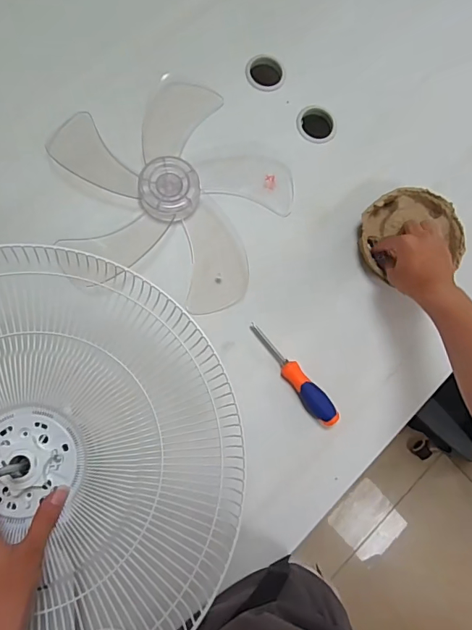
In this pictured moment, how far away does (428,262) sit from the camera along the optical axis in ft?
1.842

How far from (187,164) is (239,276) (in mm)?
185

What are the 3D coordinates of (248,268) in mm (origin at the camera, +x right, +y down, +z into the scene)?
(19, -71, 664)

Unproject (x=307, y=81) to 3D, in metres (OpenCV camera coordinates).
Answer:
(0.120, -0.392, 0.739)

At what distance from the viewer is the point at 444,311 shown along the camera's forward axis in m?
0.514

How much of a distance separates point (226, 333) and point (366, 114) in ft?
1.449

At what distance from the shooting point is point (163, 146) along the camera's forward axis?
0.680 metres

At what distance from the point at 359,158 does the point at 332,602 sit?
0.645 meters

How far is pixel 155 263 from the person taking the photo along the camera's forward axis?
641mm

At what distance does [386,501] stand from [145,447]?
1123 millimetres

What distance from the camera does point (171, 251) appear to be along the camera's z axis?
65.7 cm

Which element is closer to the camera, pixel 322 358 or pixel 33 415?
pixel 33 415

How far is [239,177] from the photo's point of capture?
0.689m

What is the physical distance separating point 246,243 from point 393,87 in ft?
1.232

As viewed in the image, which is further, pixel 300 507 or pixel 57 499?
pixel 300 507

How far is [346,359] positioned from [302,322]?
87 millimetres

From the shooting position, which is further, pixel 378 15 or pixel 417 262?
pixel 378 15

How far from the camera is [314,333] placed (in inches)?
26.43

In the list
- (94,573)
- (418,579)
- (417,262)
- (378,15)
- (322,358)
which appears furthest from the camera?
(418,579)

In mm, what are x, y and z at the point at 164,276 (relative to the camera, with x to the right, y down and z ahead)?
(-104, -57, 643)

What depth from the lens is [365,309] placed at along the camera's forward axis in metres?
0.683

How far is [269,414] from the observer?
2.095ft

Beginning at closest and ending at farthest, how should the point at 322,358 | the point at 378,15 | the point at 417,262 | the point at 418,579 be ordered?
the point at 417,262, the point at 322,358, the point at 378,15, the point at 418,579
